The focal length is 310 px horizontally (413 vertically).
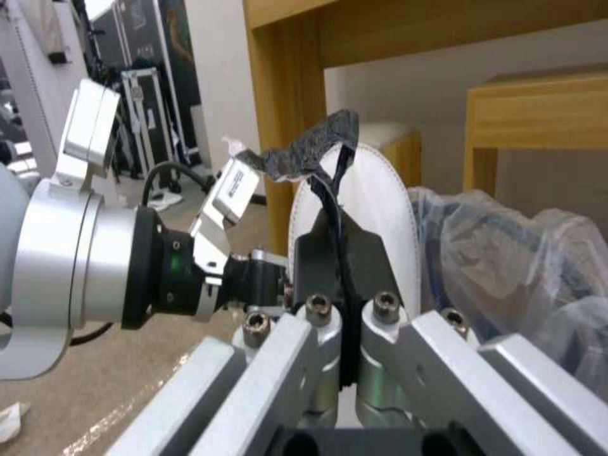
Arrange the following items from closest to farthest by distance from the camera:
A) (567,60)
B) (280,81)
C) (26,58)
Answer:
(567,60), (280,81), (26,58)

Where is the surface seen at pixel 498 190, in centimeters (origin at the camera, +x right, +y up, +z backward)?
(69.5, 10.2, -110.4)

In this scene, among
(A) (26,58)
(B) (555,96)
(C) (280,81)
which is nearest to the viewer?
(B) (555,96)

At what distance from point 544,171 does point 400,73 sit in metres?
0.563

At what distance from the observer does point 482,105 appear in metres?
0.649

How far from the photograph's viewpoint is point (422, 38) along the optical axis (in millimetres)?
1093

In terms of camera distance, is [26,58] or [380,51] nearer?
[380,51]

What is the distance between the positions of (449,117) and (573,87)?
0.617 meters

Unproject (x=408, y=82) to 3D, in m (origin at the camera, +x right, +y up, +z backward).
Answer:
(0.410, 0.433, -1.218)

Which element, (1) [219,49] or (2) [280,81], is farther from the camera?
(1) [219,49]

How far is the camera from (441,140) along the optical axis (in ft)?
3.922

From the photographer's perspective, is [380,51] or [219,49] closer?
[380,51]

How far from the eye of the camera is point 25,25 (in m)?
1.755

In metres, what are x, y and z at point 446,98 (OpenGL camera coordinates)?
(0.527, 0.365, -1.149)

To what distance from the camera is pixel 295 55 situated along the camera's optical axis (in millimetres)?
1227

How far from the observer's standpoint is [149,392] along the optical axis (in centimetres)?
85.5

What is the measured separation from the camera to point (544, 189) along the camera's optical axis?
3.353 feet

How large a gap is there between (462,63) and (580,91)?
0.597 meters

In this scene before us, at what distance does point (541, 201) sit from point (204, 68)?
1924mm

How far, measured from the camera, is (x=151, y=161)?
2.505 m

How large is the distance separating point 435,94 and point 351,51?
1.176 ft

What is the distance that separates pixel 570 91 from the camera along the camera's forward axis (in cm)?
56.0

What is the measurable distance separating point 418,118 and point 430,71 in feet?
0.442
